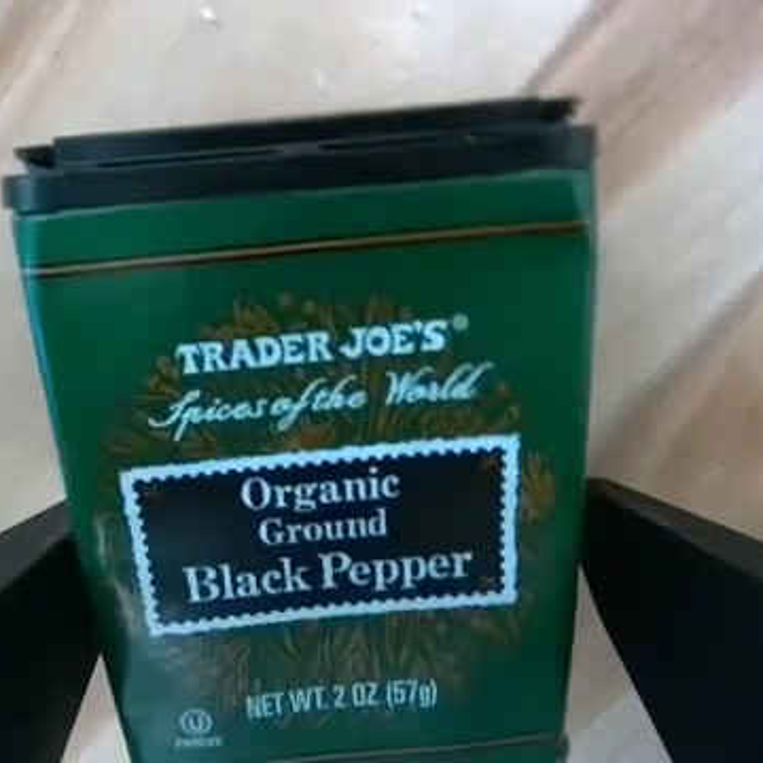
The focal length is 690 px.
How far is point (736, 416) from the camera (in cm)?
9.9
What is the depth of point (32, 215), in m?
0.059
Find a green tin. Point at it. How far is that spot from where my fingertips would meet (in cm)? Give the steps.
Where the fingertips would meet: at (353, 508), depth ≈ 11.0 cm
Green tin: at (310, 278), depth ≈ 6.1 cm
Ahead = object depth − fingertip depth = 6.1 − 11.0 = -4.9 cm
Right of the fingertips ≈ -0.8 cm
Down from the fingertips ≈ -2.9 cm
Total distance = √(ahead² + right² + down²) = √((-4.9)² + (-0.8)² + (-2.9)²) = 5.7 cm
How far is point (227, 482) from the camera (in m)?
0.067
